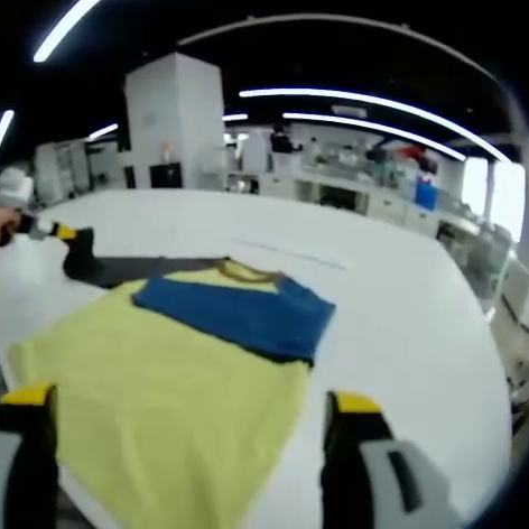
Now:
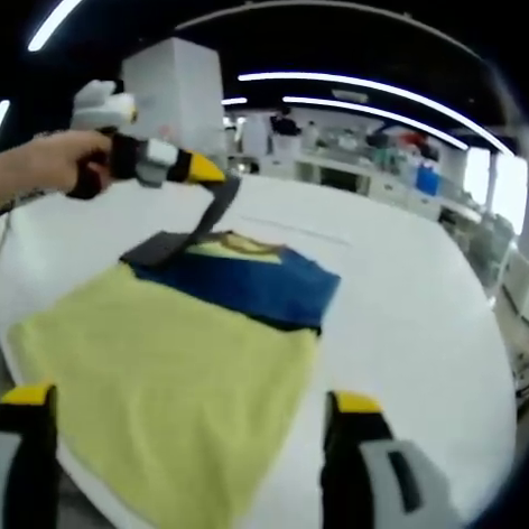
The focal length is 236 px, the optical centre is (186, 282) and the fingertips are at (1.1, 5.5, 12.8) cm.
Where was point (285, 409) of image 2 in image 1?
[275, 441]
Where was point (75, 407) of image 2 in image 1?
[73, 430]
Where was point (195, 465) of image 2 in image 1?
[187, 489]
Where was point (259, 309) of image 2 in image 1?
[253, 341]
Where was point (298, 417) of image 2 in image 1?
[288, 447]
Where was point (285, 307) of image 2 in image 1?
[279, 338]
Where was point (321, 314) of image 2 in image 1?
[314, 345]
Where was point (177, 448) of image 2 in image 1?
[170, 472]
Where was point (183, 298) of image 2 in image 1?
[178, 327]
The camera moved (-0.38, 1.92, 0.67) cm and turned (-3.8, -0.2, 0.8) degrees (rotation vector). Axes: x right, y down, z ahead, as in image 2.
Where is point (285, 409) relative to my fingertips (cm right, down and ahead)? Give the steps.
Match in image 1: (275, 441)
Lens distortion: too large to triangulate
Estimated depth ≈ 17.5 cm
Right of the camera ≈ 8.8 cm
Down from the camera ≈ 11.3 cm
Offset = (right, down, depth) − fingertips = (8.8, 11.3, 17.5) − (1.1, 5.5, 12.8) = (7.7, 5.8, 4.7) cm
If I closed now, would that point be between the fingertips? no
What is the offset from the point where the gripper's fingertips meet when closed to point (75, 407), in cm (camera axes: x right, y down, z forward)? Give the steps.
Match in image 1: (73, 430)
Lens distortion: too large to triangulate
Estimated depth ≈ 19.4 cm
Right of the camera ≈ -11.1 cm
Down from the camera ≈ 12.5 cm
Offset = (right, down, depth) − fingertips = (-11.1, 12.5, 19.4) − (1.1, 5.5, 12.8) = (-12.2, 7.0, 6.6) cm
If I closed now, would that point be between the fingertips? no
